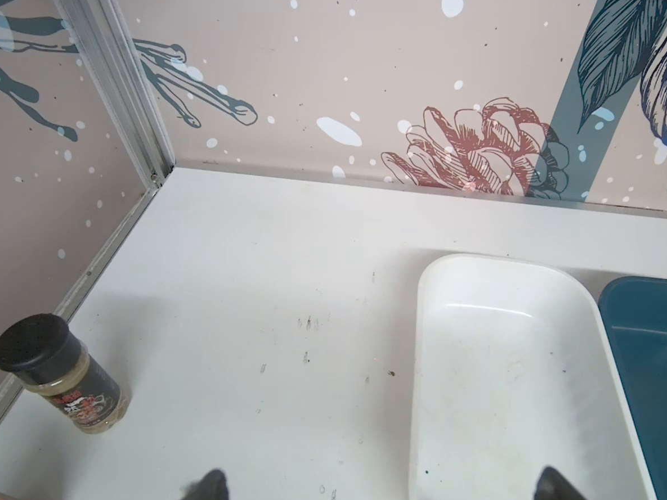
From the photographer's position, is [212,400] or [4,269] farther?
[4,269]

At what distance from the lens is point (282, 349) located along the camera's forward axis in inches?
14.79

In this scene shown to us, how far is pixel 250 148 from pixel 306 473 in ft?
1.402

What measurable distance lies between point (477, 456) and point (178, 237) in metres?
0.395

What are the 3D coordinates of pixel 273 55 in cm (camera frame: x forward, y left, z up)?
(49.0, 7.0, 22.2)

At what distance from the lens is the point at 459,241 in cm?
46.0

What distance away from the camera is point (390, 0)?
426 mm

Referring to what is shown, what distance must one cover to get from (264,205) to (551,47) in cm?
38.9

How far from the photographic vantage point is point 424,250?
1.487ft

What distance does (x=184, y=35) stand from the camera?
49.3 centimetres

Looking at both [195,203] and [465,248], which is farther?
[195,203]

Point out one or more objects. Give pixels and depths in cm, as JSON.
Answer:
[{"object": "white tray", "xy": [496, 408], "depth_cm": 32.0}]

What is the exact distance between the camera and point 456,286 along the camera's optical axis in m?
0.372

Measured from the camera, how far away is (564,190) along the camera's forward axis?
52.9 cm

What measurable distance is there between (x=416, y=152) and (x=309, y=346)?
0.306m

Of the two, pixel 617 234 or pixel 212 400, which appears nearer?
pixel 212 400

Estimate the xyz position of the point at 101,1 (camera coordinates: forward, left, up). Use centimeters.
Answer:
(46.6, 25.1, 25.4)

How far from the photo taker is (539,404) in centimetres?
31.9
